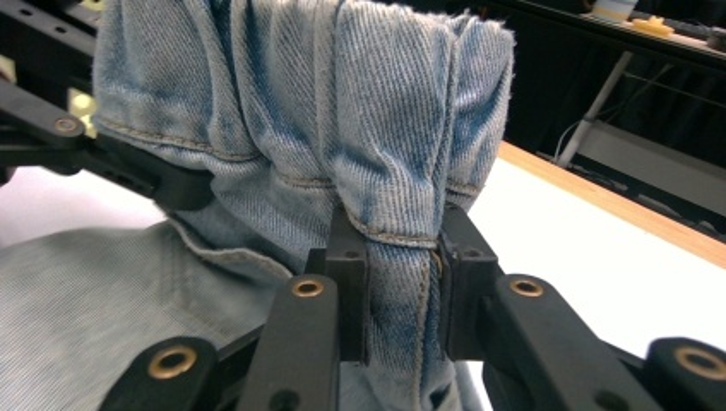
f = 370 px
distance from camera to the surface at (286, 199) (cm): 10
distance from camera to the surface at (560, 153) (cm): 162
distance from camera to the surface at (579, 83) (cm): 148
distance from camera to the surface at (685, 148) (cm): 135
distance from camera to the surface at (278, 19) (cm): 8
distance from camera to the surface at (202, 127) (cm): 10
